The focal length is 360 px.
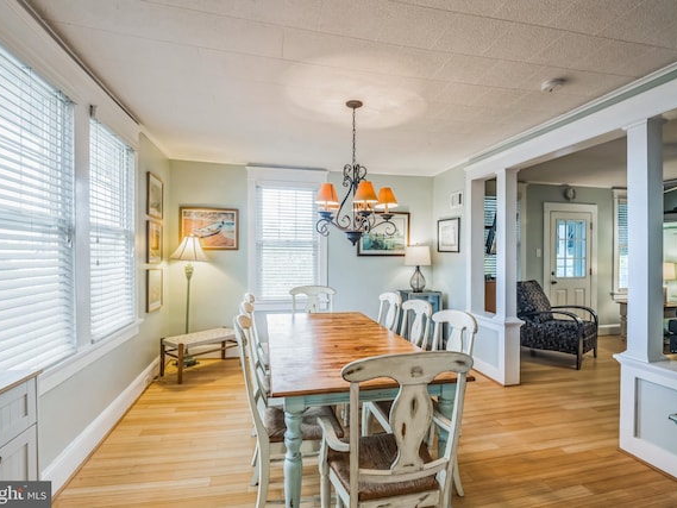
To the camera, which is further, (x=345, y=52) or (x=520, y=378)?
(x=520, y=378)

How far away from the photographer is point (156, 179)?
3884 millimetres

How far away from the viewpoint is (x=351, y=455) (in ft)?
4.31

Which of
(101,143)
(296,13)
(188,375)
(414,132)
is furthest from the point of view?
(188,375)

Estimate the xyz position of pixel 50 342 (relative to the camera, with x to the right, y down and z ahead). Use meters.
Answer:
(-1.62, 0.50, 2.07)

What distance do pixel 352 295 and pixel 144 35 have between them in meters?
3.76

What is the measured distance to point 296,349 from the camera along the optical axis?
230 centimetres

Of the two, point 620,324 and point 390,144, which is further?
point 620,324

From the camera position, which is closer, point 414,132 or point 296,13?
point 296,13

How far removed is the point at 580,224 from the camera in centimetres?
572

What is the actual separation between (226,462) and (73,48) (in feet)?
8.74

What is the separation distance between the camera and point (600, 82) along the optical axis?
2.30 metres

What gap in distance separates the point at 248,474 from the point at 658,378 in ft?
8.65

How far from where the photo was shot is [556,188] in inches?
223

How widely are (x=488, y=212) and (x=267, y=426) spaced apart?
178 inches

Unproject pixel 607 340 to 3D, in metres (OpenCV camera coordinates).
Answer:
(4.26, 1.37, 5.53)

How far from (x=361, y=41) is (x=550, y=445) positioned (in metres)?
2.95

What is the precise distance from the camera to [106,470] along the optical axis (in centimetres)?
228

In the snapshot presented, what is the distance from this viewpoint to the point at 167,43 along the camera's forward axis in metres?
1.98

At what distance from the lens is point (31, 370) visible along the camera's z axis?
139 centimetres

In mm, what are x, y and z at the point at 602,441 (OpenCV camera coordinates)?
(1951, 1386, 2576)

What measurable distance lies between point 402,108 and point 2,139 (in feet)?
7.95

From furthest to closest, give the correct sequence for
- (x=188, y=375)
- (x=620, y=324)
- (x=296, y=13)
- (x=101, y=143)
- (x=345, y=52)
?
(x=620, y=324) > (x=188, y=375) > (x=101, y=143) > (x=345, y=52) > (x=296, y=13)
